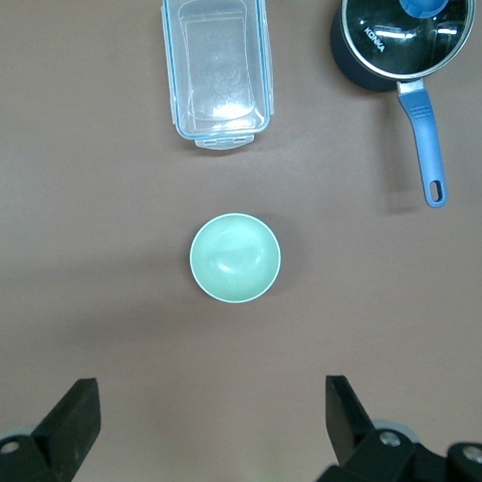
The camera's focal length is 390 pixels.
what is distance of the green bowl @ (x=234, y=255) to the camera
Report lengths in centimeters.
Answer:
61.7cm
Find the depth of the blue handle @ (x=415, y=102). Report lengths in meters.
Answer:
0.512m
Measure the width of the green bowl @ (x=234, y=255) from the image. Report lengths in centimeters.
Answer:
13.7cm
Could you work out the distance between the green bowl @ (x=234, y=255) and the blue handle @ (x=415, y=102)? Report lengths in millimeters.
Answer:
334mm
